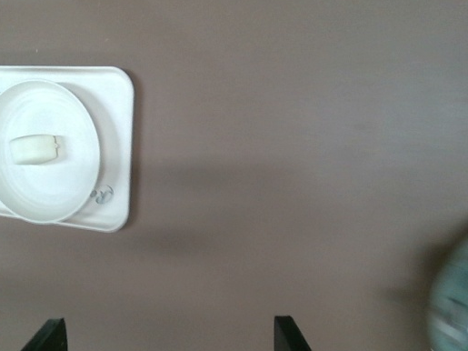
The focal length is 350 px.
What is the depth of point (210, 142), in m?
0.44
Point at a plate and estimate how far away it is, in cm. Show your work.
Position in the image: (37, 192)
Edges: (39, 80), (39, 223)
Apparent size = 223 − 80 = 143 px
Physical size ≈ 20.6 cm
Distance = focal length × physical size ÷ apparent size = 350 × 20.6 ÷ 143 = 50.4 cm
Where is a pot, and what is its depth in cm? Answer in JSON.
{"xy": [459, 321], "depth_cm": 30.9}
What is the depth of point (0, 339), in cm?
58.8
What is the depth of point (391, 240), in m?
0.40
